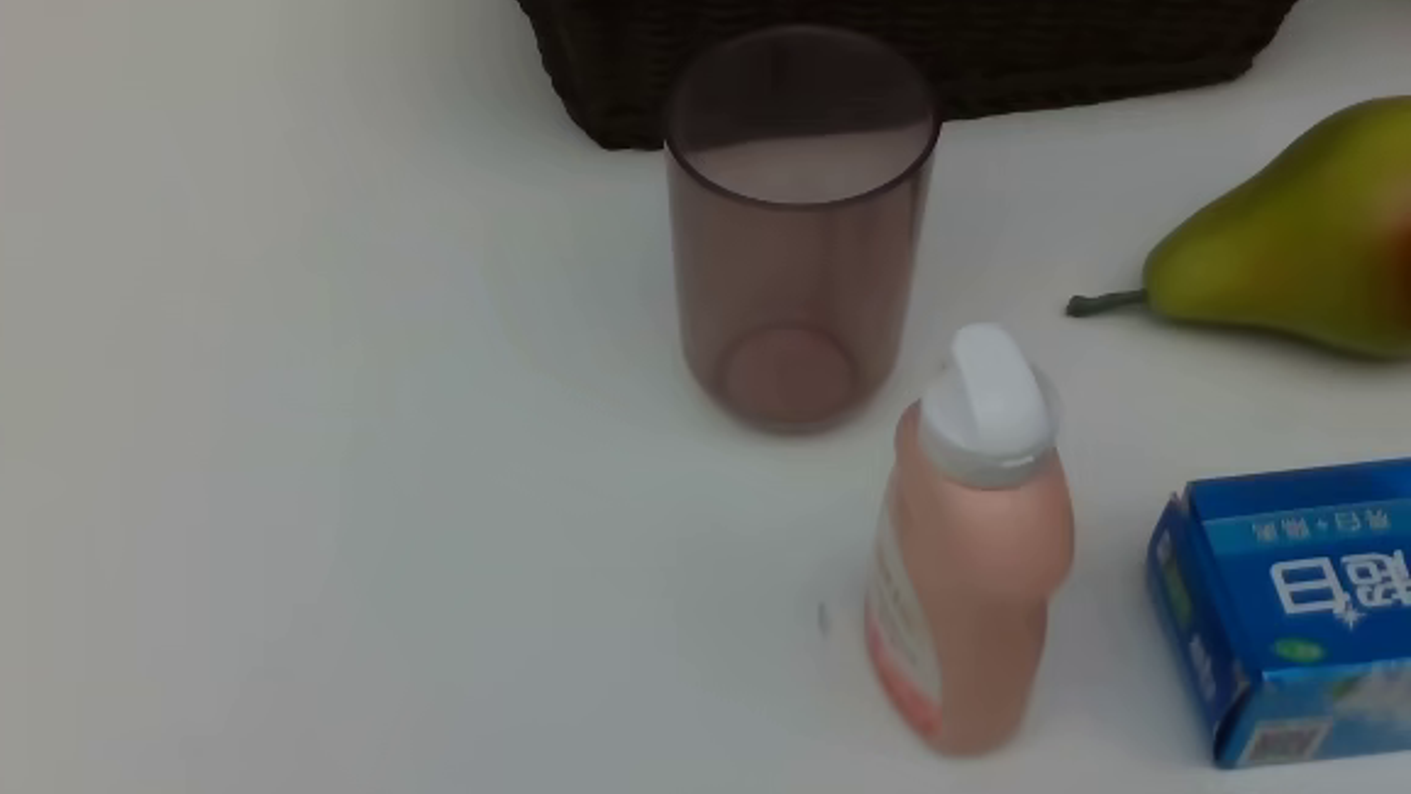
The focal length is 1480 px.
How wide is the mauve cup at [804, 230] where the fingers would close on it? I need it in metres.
I'd say 0.053 metres.
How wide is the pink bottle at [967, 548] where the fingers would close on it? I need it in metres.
I'd say 0.037 metres.
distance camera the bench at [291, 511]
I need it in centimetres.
Roughly 35.1 centimetres.
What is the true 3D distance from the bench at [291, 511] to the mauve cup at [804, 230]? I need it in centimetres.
Somewhere around 13.9 centimetres.
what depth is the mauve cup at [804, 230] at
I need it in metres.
It's about 0.296 metres away.
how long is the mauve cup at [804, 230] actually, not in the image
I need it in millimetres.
Around 89 millimetres long.
